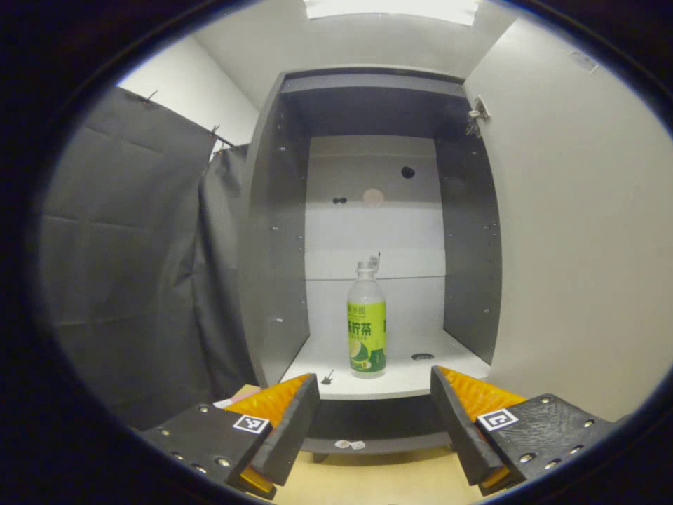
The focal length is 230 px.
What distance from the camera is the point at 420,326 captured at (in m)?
0.560

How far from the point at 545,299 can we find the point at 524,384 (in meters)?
0.142

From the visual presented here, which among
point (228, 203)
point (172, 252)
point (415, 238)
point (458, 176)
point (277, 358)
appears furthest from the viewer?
point (228, 203)

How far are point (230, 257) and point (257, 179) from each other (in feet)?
2.493

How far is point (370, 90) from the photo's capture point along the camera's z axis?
0.333m

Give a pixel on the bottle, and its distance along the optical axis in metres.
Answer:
(366, 326), 0.339 metres

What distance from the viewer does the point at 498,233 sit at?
11.77 inches

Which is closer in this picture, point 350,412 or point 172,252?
point 350,412

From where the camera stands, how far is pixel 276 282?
0.391 metres

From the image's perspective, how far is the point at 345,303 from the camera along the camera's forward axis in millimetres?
581

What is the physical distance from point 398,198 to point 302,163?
0.285 meters

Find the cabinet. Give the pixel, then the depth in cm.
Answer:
(365,231), 58.6 cm

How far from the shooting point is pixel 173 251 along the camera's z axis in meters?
0.828

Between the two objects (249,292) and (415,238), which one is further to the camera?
(415,238)

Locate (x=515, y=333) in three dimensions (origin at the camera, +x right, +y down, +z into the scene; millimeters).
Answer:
(253, 135, 226)

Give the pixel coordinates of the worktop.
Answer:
(379, 480)

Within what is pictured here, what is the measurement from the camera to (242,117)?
5.686 feet

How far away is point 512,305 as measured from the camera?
0.245 meters

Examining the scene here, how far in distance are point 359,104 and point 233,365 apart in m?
1.237

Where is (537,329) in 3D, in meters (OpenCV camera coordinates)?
(0.248, 0.112, 0.180)
